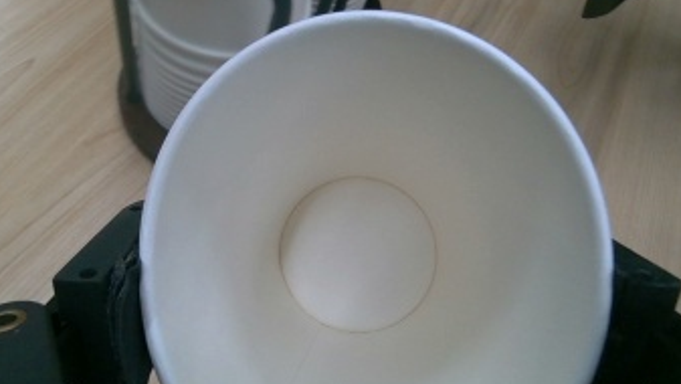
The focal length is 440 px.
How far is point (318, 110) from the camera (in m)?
0.093
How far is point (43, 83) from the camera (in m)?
0.236
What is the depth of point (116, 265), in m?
0.069
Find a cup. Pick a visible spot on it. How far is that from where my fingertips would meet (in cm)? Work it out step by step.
Where the fingertips would meet: at (332, 224), depth: about 11.2 cm
Cup: at (370, 247), depth: about 12.3 cm
Ahead = object depth - fingertip depth = 12.3 - 11.2 = 1.1 cm
Right of the fingertips: about 1.2 cm
Down from the fingertips: about 0.7 cm
Straight-line distance = sqrt(ahead^2 + right^2 + down^2) = sqrt(1.1^2 + 1.2^2 + 0.7^2) = 1.8 cm
